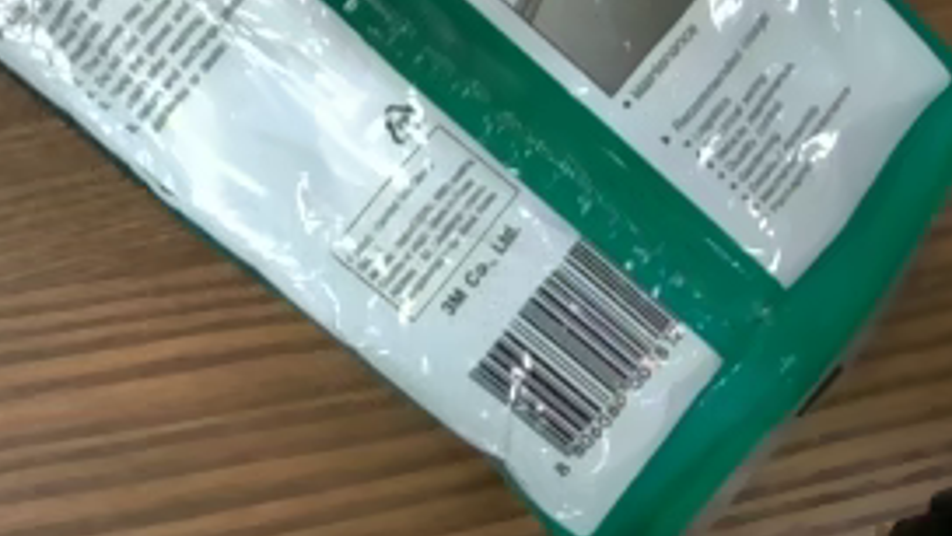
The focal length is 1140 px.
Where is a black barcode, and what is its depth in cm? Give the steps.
Location: (575, 355)
Endpoints: (521, 421), (632, 285)
Size in the image = sqrt((632 - 521)^2 + (421 - 285)^2) = 176 px
True size: about 3.6 cm
Distance = focal length * true size / size in the image = 1140 * 3.6 / 176 = 23.3 cm
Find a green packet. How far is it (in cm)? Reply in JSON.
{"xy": [547, 106], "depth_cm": 22.5}
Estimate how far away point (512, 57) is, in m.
0.223
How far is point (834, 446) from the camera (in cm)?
27.4
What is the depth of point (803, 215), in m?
0.236
